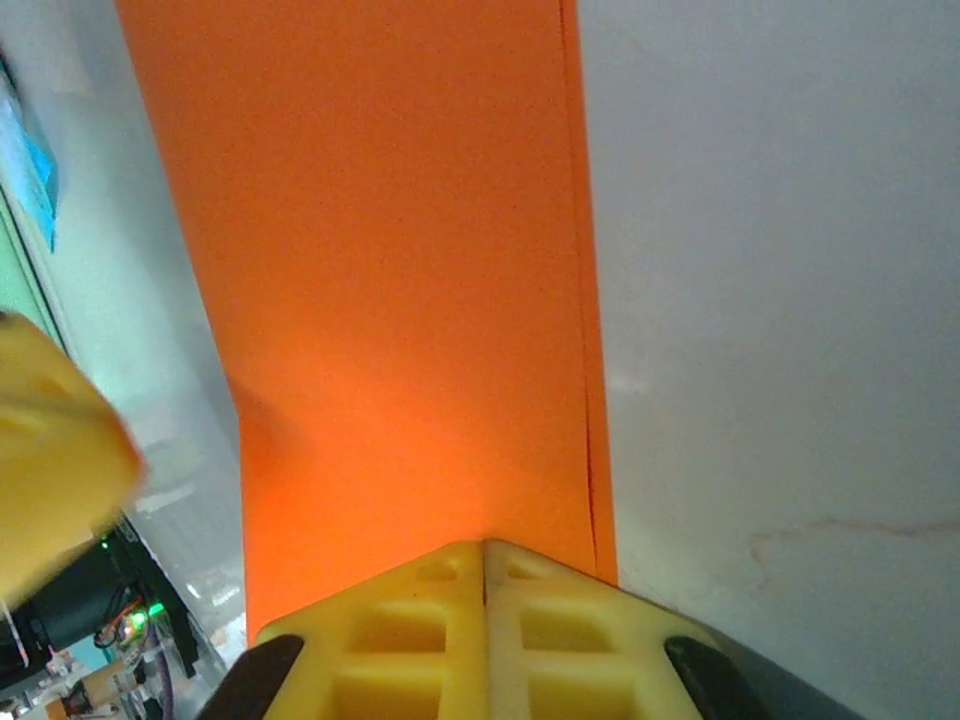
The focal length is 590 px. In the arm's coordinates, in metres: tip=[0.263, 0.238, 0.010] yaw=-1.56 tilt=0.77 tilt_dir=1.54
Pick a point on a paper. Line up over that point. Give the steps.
Paper: pixel (392, 270)
Where the gripper would land: (490, 567)
Error right in the image ~ -0.019 m
Error up in the image ~ 0.045 m
Image right, in the arm's axes = (cos(yaw), sin(yaw)) = (cos(-1.56), sin(-1.56)) = (0.011, -1.000)
Image up, in the arm's axes = (-sin(yaw), cos(yaw)) = (1.000, 0.011)
Move = error right * image right + error up * image up = -0.019 * (0.011, -1.000) + 0.045 * (1.000, 0.011) = (0.045, 0.019) m
Target = tip + move = (0.263, 0.238) + (0.045, 0.019) = (0.308, 0.257) m
Length of the move = sqrt(0.045**2 + 0.019**2) = 0.049 m
Lined up already (within 0.02 m)? 0.049 >= 0.02, so no
